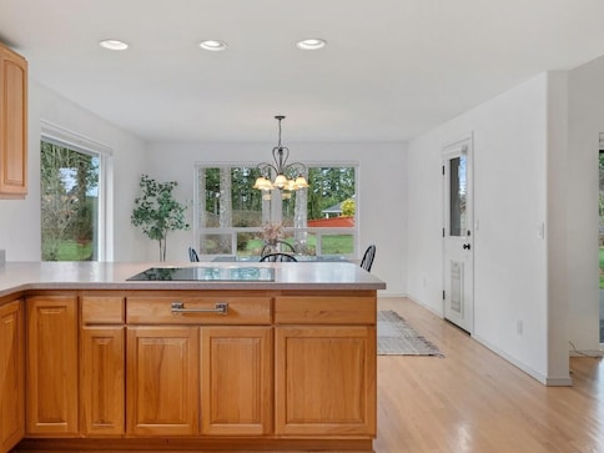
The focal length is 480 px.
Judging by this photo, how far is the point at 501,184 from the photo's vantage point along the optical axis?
14.3 feet

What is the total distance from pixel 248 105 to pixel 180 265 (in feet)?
6.62

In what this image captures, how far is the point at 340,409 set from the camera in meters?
2.52

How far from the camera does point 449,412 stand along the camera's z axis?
3124 mm

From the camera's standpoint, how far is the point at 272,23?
2.59 metres

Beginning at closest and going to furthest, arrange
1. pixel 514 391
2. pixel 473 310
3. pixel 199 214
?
pixel 514 391, pixel 473 310, pixel 199 214

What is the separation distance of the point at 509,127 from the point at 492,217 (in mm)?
829

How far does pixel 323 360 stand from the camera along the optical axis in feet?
8.20

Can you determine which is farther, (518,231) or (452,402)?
(518,231)

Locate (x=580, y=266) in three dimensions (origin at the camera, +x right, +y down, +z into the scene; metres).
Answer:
(2.48, 0.35, 4.40)

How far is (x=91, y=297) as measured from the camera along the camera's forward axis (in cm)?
242

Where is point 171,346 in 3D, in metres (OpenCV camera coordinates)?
(-0.67, 0.62, 2.45)

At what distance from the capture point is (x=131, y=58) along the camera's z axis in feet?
10.2

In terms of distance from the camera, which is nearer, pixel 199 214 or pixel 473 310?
pixel 473 310

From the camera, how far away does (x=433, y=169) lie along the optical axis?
20.0ft

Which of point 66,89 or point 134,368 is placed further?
point 66,89

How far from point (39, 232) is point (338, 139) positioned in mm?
4149

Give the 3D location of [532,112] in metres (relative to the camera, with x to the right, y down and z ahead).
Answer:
(1.80, -0.89, 3.84)

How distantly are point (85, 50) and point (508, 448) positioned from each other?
11.2ft

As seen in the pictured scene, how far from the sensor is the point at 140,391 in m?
2.45

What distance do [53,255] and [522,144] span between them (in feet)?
13.5

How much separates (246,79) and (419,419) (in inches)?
105

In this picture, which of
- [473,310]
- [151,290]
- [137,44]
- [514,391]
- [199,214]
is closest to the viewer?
[151,290]
